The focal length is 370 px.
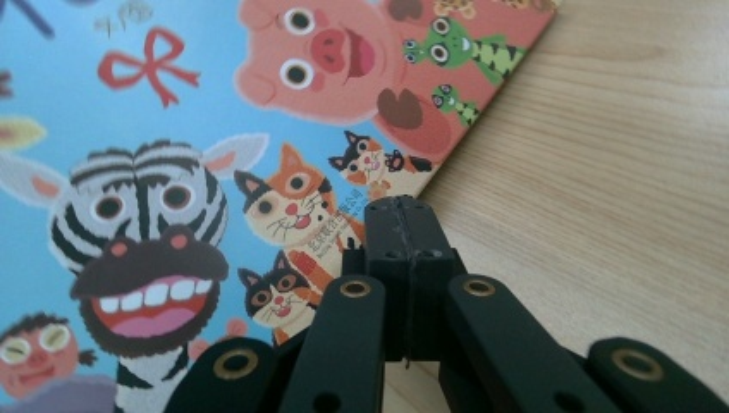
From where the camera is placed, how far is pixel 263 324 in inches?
3.37

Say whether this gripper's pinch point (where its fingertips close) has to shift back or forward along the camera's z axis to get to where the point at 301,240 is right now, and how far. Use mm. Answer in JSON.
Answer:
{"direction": "back", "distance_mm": 20}

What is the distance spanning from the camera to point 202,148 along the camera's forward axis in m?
0.090

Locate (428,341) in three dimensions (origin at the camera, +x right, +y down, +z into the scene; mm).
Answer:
(13, 27, 75)

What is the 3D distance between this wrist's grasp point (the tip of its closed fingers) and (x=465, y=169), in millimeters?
39

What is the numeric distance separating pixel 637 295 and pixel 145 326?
0.408ft

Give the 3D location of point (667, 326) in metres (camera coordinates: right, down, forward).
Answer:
(0.075, 0.029, 0.091)

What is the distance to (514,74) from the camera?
5.73 inches

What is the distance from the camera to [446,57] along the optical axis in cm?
13.8

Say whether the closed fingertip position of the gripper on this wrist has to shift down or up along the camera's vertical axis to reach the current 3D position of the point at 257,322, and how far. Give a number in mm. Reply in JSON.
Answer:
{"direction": "down", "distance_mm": 18}

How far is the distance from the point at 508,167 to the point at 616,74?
2.08 inches

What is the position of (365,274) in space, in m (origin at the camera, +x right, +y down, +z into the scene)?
(0.001, 0.014, 0.077)

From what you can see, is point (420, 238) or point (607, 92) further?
point (607, 92)

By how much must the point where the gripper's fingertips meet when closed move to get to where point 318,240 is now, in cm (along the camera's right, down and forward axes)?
(-2.0, 0.0, -1.9)

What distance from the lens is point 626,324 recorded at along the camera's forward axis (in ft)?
0.307

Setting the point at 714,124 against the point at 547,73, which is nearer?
the point at 714,124

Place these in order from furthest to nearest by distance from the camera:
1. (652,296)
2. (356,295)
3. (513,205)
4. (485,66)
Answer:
(485,66) → (513,205) → (652,296) → (356,295)

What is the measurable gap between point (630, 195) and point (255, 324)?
0.362ft

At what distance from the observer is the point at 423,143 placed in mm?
129

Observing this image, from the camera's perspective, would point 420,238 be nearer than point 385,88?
Yes

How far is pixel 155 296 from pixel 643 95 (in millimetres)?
160

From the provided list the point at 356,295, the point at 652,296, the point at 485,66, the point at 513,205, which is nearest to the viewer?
the point at 356,295

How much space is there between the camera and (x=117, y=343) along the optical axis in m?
0.089

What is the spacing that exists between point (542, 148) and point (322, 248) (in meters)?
0.084

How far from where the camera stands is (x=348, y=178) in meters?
0.098

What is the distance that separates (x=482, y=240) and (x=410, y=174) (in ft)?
0.107

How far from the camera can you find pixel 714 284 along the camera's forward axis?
92 mm
